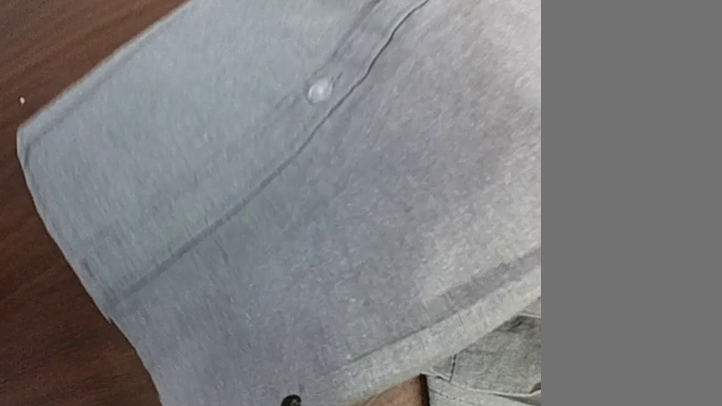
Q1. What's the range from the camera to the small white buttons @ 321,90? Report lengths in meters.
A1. 0.180 metres.

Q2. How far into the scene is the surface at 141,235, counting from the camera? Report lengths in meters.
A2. 0.189 metres.

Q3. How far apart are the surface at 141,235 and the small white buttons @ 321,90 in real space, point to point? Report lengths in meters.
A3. 0.107 metres.

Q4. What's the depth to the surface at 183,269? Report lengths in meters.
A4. 0.182 metres.

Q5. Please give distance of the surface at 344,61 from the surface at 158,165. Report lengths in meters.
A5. 0.101 metres.

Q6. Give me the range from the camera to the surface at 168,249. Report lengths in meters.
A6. 0.185 metres.

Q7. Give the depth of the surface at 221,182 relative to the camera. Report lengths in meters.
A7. 0.186 metres.

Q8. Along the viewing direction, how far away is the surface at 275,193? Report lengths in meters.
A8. 0.177 metres.

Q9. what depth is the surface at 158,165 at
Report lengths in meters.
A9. 0.196 metres.

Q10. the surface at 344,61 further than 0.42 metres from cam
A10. No.

